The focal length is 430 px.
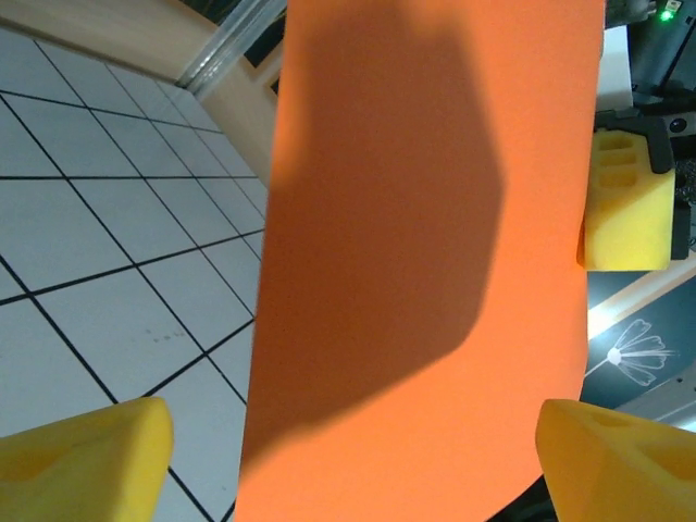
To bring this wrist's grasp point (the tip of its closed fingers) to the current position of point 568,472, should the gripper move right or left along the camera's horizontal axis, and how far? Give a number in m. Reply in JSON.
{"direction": "right", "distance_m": 0.042}

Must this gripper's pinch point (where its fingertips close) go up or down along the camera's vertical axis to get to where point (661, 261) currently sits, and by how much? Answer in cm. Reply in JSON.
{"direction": "up", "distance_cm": 3.5}

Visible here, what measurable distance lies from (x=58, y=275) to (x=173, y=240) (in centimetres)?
14.3

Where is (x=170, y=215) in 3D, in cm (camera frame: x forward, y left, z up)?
(47.0, 19.3, 5.2)

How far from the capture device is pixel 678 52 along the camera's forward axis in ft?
0.753

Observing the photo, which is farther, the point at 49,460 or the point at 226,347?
the point at 226,347

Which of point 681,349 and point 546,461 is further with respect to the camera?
point 681,349

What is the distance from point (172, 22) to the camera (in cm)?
64.8

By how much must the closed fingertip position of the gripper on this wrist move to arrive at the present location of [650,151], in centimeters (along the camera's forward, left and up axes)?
(5.3, -10.4, 7.3)

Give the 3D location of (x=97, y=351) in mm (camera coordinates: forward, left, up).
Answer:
(297, 173, -61)

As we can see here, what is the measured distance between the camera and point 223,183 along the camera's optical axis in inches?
24.72

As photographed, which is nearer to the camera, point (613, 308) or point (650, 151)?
point (650, 151)

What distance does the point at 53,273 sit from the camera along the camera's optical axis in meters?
0.309

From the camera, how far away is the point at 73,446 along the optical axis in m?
0.070

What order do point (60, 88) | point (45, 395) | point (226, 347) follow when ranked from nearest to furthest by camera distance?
point (45, 395), point (226, 347), point (60, 88)

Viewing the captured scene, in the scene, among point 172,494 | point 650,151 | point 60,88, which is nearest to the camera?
point 650,151

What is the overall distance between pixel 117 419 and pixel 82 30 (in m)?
0.641

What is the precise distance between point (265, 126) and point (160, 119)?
0.226 meters

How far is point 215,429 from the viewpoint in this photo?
1.099ft

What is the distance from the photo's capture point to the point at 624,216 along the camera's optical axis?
0.442 ft

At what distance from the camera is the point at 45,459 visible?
0.072 metres

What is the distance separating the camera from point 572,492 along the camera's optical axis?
8.1 centimetres

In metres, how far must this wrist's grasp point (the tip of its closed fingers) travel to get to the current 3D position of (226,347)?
0.336

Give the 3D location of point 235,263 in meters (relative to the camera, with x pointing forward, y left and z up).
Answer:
(0.513, 0.132, 0.000)

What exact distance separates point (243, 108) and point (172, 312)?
0.533 m

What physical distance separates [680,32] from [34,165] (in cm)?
46.0

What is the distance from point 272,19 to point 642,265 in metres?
0.778
